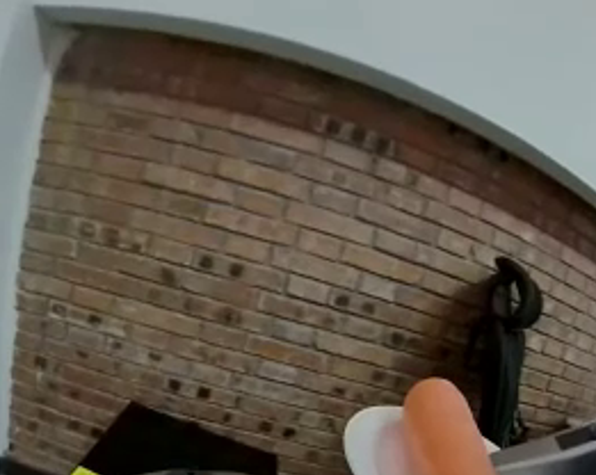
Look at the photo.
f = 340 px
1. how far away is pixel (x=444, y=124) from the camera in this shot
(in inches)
38.6 inches, roughly.
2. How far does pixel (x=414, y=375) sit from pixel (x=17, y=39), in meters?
Approximately 1.345 meters.
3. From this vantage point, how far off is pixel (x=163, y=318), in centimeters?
It's 82.5 centimeters away.
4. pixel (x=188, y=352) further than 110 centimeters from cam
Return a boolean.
false
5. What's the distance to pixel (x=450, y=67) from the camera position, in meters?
The camera is 0.814 meters from pixel (x=450, y=67).
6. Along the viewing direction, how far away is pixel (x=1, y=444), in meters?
0.691 meters, roughly.
